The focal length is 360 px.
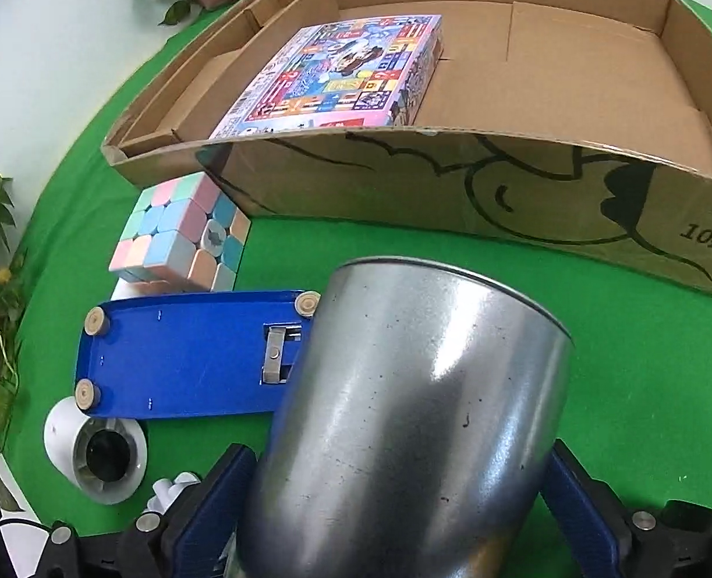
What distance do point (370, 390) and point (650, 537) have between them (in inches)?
3.13

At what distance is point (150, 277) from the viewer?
0.640 feet

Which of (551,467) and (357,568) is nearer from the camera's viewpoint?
(357,568)

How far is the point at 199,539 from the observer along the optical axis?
6.6 cm

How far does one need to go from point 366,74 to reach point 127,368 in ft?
0.806

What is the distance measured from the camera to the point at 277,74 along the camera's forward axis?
0.274 meters

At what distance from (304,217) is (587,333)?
0.183 meters

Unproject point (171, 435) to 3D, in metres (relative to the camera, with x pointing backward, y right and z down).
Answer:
(-0.191, -0.118, 0.085)

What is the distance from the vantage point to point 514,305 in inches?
3.22

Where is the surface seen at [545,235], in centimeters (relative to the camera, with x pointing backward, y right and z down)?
(-16.9, 9.7, -3.1)

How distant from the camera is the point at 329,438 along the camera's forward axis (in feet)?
0.262

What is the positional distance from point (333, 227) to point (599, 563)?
8.49 inches

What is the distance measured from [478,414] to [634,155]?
115 mm

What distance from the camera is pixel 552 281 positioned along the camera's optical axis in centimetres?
17.5

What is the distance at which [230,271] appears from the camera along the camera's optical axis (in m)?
0.227

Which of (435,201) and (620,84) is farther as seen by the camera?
(620,84)

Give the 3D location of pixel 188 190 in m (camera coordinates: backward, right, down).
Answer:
(-0.201, -0.104, -0.064)

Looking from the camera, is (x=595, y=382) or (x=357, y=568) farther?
(x=595, y=382)

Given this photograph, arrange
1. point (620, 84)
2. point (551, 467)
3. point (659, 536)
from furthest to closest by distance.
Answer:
point (620, 84) → point (551, 467) → point (659, 536)

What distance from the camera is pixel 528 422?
0.263ft

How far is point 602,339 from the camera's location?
0.154 metres

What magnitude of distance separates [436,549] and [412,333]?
5.3cm

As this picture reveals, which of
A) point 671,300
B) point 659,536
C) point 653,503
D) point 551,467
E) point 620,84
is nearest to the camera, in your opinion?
point 659,536
